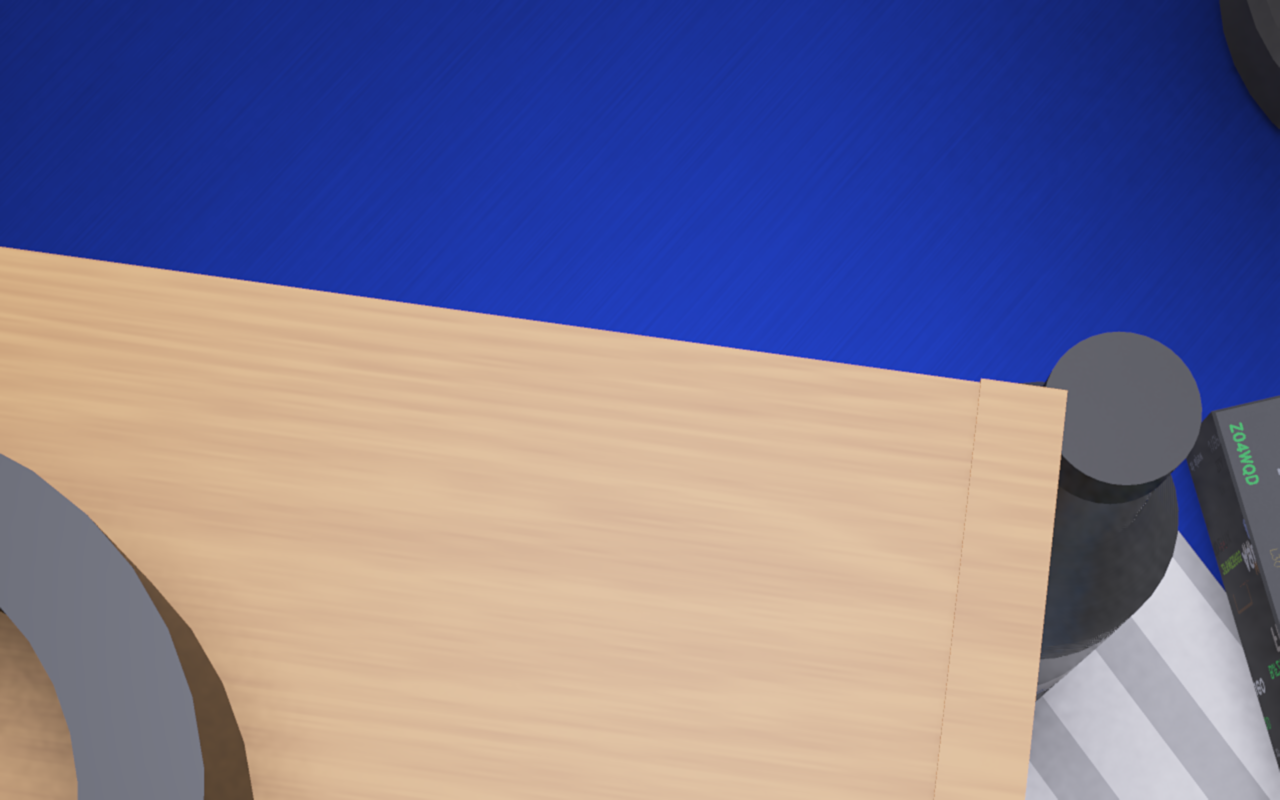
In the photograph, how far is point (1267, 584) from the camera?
0.679 metres

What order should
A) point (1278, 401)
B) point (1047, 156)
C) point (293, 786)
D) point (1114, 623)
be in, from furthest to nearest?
point (1047, 156)
point (1278, 401)
point (1114, 623)
point (293, 786)

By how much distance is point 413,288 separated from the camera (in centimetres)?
73.9

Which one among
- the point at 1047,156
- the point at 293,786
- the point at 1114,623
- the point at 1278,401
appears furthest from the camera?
the point at 1047,156

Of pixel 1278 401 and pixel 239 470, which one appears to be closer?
pixel 239 470

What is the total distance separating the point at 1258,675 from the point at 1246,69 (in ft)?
0.574

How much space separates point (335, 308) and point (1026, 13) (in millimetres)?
411

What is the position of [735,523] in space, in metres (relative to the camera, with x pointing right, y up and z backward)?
(0.014, -0.018, -0.388)

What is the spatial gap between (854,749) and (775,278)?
1.216ft

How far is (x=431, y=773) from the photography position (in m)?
0.379

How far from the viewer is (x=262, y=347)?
0.395 m

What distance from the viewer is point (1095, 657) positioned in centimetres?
71.4

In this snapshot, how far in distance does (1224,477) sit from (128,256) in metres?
0.311

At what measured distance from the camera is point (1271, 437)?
689 mm

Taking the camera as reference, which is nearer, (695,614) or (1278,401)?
(695,614)

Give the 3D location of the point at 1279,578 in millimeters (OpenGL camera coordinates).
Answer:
(167, -47, -680)

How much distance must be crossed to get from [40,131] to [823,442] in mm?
419

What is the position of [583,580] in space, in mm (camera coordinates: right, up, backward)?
(-8, -27, -386)

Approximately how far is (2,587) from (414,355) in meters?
0.082

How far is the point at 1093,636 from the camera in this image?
0.576 meters

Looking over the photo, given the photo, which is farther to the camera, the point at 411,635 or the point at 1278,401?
the point at 1278,401

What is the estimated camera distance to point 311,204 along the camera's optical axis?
29.34 inches

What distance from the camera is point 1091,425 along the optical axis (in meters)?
0.492
